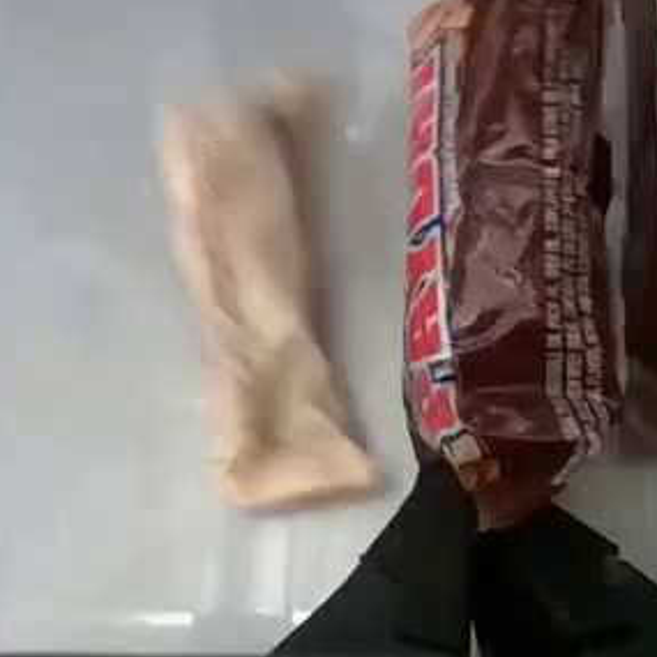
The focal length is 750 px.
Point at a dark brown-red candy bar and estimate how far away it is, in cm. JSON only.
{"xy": [510, 360], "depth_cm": 9.0}
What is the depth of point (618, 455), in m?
0.148
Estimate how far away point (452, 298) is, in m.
0.094
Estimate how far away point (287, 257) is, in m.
0.156
